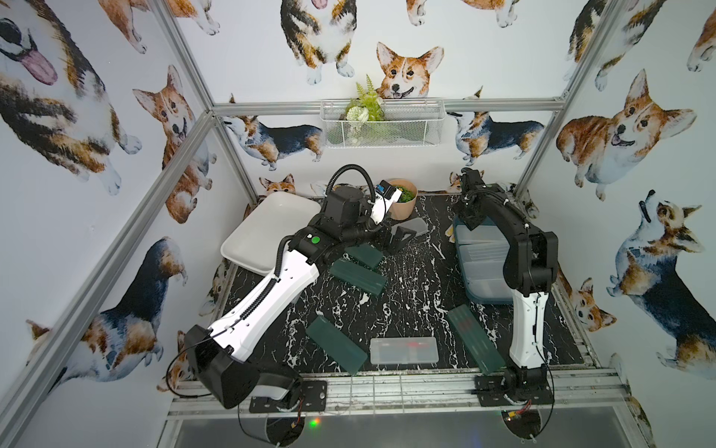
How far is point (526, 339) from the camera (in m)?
0.643
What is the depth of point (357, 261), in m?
1.026
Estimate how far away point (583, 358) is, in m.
0.828
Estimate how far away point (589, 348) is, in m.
0.869
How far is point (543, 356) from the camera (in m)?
0.653
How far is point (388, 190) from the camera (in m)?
0.588
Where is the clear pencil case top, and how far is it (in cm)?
(418, 225), 113.6 cm
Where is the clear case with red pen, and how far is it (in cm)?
(416, 350), 82.4 cm
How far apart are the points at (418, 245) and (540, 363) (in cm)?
53.3
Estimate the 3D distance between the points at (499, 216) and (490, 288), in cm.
35.3
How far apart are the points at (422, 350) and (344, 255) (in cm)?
42.6
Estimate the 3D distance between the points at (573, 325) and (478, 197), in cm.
56.3
